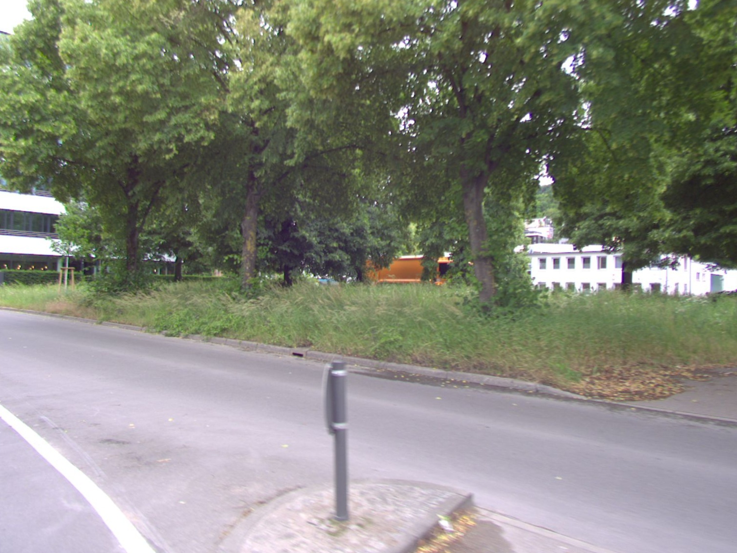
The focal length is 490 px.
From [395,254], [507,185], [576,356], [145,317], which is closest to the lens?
[576,356]

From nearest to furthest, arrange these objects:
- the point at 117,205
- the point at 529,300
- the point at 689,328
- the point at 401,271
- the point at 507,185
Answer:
the point at 529,300 → the point at 689,328 → the point at 507,185 → the point at 117,205 → the point at 401,271

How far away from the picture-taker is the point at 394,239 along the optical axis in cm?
2814

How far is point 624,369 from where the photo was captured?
28.7ft

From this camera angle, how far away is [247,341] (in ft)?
39.1

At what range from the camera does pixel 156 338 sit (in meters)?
13.8

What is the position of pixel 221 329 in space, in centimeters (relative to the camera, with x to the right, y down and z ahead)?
(-380, 135, 1242)

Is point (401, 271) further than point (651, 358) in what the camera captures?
Yes

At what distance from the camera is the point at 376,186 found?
55.6ft

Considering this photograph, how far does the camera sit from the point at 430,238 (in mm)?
27547

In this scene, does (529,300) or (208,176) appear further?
(208,176)

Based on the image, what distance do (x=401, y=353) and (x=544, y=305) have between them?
3.13 m

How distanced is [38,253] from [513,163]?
145ft

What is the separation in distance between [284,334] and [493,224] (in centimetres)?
526

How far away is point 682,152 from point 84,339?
15024 mm

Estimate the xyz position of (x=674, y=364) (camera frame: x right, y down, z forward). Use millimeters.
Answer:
(5363, 1509, 8997)

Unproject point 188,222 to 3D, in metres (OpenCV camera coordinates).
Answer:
(-6.79, -1.96, 17.95)

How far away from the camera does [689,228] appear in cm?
1656

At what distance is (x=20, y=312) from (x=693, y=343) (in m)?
24.9

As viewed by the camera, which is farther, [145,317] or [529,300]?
[145,317]

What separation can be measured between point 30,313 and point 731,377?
24.2 meters

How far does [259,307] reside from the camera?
12.1 metres

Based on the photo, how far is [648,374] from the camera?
848cm
